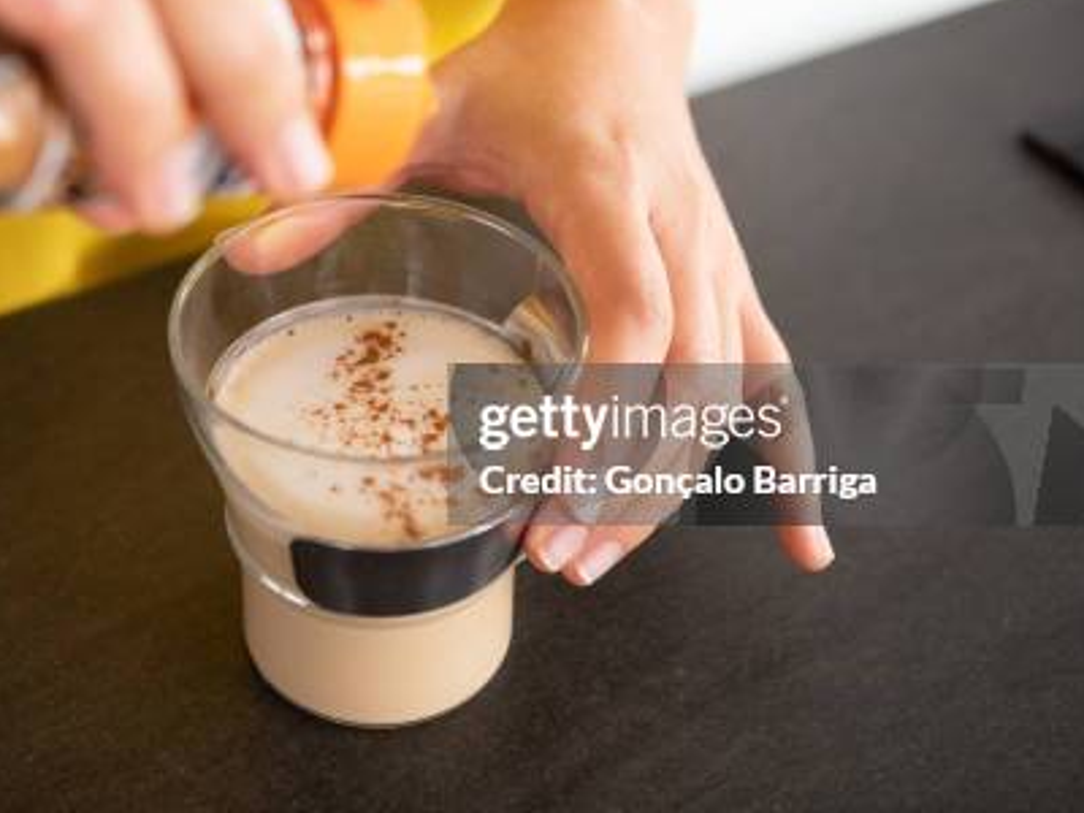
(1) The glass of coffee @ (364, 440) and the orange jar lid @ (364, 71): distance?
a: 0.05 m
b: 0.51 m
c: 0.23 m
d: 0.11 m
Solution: d
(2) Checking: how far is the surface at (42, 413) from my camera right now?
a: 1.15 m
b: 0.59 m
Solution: b
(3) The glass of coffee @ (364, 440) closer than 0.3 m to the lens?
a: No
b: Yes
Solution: a
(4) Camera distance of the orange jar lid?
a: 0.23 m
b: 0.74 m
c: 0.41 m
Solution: c
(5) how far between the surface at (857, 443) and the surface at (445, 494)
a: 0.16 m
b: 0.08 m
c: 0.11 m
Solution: a
